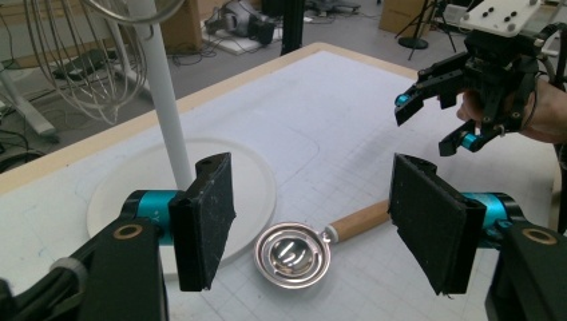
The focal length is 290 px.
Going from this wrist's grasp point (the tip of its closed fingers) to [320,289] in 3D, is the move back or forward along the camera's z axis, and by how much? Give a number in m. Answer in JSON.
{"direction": "forward", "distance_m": 0.155}

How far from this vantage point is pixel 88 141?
41.8 cm

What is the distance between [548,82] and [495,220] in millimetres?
357

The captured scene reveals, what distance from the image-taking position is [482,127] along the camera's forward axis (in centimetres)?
30.0

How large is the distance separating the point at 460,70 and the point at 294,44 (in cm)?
129.2

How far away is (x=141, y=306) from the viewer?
4.6cm

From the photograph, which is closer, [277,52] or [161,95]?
[161,95]

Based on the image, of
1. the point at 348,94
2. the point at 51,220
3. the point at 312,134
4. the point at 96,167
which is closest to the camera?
the point at 51,220

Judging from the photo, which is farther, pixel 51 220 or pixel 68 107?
pixel 68 107

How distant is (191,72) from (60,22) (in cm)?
74.1

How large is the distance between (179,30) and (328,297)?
7.657 feet

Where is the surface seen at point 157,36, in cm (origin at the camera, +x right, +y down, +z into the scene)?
(-9.6, -9.4, 22.0)

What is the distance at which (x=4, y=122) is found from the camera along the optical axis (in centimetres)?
148.3

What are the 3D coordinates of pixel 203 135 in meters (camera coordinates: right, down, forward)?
(-0.121, -0.037, 0.439)

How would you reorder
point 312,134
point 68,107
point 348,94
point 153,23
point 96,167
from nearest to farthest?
point 153,23 → point 96,167 → point 312,134 → point 348,94 → point 68,107

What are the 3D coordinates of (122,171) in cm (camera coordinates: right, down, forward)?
(-19.9, 1.4, 35.7)

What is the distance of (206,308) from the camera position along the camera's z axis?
251 mm

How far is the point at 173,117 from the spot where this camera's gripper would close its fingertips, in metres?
0.197

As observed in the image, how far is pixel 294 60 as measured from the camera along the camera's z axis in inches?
27.90

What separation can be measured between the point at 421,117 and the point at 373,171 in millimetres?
189

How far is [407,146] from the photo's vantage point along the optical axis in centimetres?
44.0

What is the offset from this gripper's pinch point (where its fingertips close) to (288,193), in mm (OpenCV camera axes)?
(-4, 33, 244)

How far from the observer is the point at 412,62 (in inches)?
91.21

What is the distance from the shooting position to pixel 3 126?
4.778ft

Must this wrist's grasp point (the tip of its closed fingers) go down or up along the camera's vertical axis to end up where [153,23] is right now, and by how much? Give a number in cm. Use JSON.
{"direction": "up", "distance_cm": 10.1}

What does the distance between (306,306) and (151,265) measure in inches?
9.20
